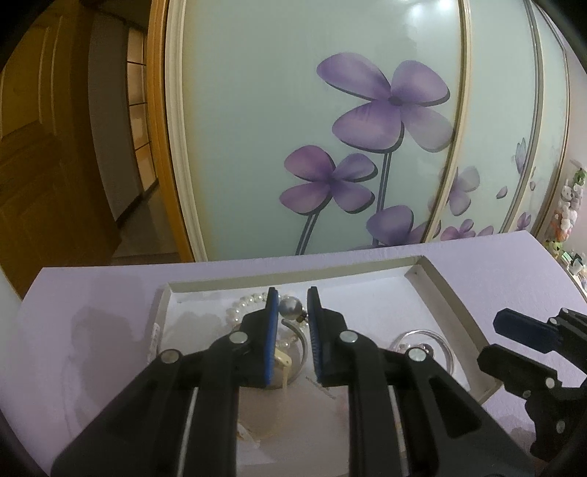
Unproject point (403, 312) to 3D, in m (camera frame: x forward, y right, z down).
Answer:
(0.212, 0.119, 0.078)

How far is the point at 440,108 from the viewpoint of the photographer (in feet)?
1.58

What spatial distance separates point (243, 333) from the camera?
0.08 m

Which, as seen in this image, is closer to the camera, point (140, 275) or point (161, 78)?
point (140, 275)

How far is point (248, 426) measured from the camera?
4.77 inches

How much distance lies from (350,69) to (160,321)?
595 millimetres

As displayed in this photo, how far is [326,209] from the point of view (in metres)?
0.64

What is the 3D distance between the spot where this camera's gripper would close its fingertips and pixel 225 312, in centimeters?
10.6

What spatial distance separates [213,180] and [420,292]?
50.9 cm

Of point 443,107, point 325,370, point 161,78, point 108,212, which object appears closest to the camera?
point 325,370

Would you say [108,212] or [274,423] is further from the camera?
[108,212]

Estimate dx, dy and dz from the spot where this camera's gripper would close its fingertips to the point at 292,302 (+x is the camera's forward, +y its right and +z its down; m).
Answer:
(-0.005, 0.000, 0.001)

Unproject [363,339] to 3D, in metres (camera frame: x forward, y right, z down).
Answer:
(0.075, 0.026, 0.037)

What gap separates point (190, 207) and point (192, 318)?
1.391 ft

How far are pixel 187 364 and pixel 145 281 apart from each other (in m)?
0.22

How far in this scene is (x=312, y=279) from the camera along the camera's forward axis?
0.23 metres

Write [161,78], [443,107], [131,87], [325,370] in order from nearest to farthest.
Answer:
[325,370] → [161,78] → [443,107] → [131,87]

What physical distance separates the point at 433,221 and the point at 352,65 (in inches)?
23.87

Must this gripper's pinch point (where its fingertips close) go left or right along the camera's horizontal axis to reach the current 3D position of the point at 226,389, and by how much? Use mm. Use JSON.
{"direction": "left", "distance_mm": 19}

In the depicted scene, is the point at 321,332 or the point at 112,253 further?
the point at 112,253

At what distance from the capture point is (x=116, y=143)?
4.664ft

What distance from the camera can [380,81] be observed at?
434mm

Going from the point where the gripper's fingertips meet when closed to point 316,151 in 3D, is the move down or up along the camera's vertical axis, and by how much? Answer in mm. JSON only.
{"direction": "up", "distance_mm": 255}

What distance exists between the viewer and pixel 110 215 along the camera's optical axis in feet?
4.26

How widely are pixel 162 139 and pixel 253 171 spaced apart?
0.24m

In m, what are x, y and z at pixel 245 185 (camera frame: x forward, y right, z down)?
(0.557, -0.121, -0.138)
